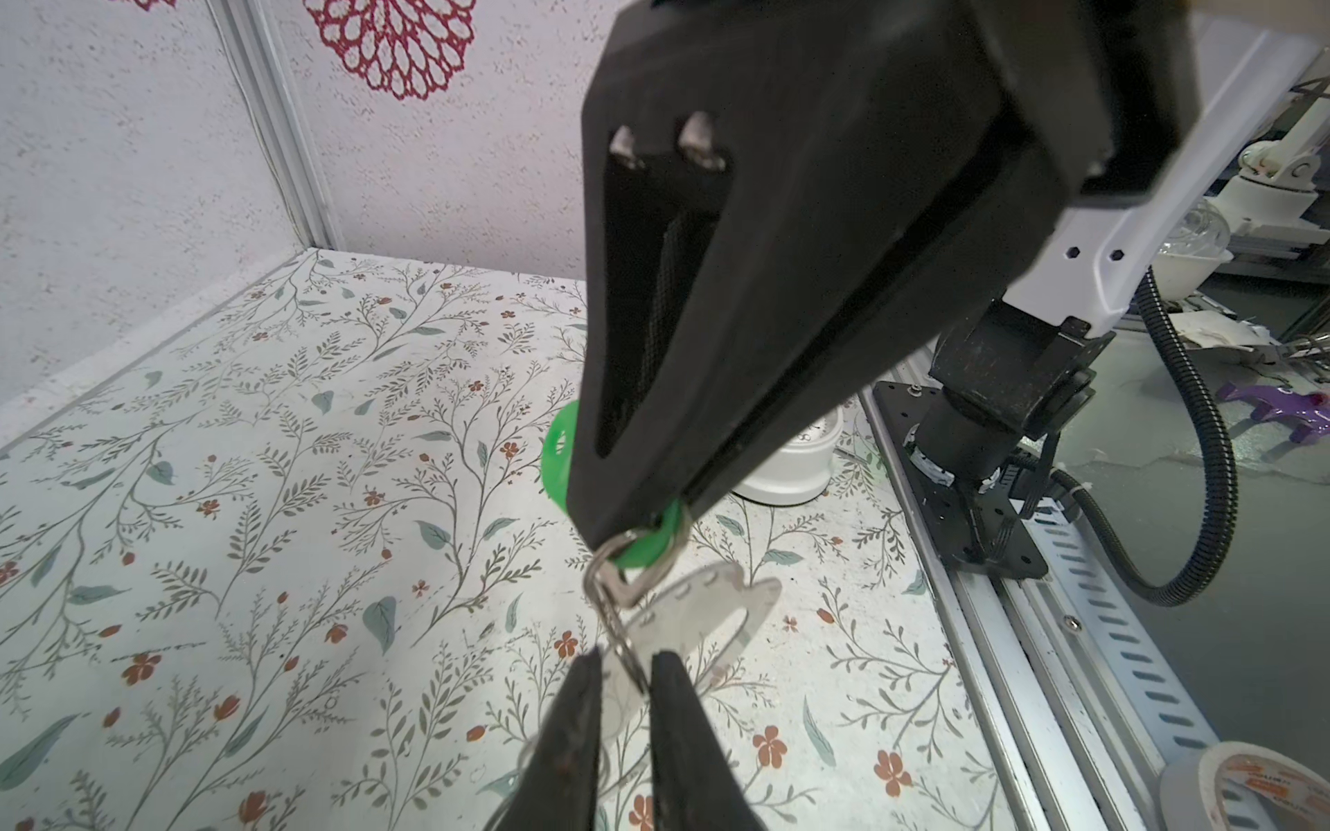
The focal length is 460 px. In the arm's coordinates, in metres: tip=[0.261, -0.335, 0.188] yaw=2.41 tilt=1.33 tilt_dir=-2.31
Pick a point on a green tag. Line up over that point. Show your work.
Green tag: pixel (644, 552)
Where the gripper would land: below the picture
Gap right in the picture ~ 0.003 m
Gap up in the picture ~ 0.008 m
Picture right, in the arm's axes = (cos(yaw), sin(yaw)) = (cos(2.41), sin(2.41)) = (-0.744, 0.668)
Picture up, in the arm's axes = (-sin(yaw), cos(yaw)) = (-0.668, -0.744)
Move = gap right * picture right + gap up * picture up = 0.003 * (-0.744, 0.668) + 0.008 * (-0.668, -0.744) = (-0.008, -0.004) m
New position = tip + move = (0.261, -0.335) + (-0.008, -0.004) = (0.253, -0.339) m
Distance to move = sqrt((-0.008)**2 + (-0.004)**2) = 0.009 m
Lined up already (within 0.02 m)? 0.009 < 0.02, so yes
